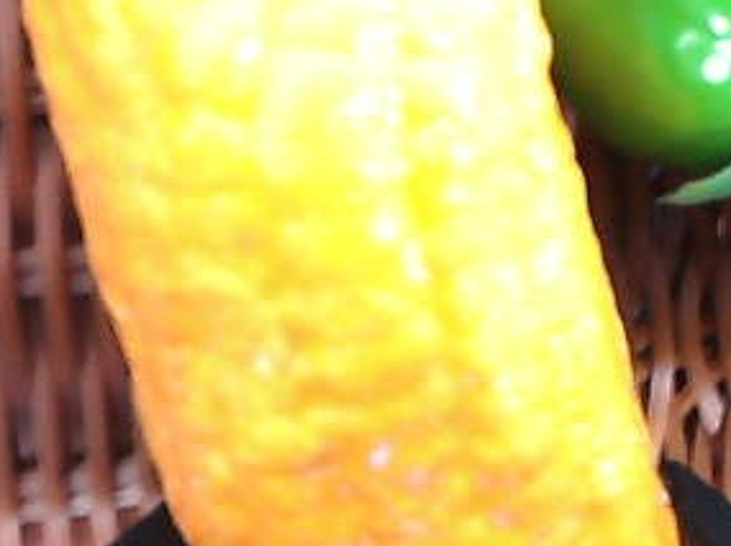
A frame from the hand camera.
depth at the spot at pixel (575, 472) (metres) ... 0.088
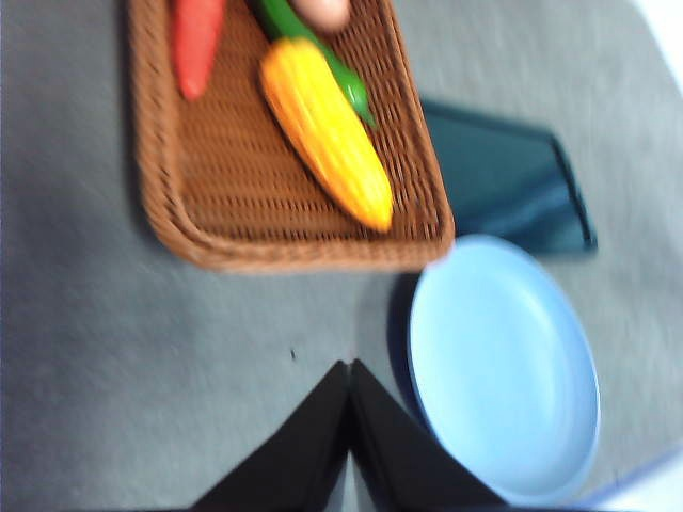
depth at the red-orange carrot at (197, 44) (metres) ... 0.308
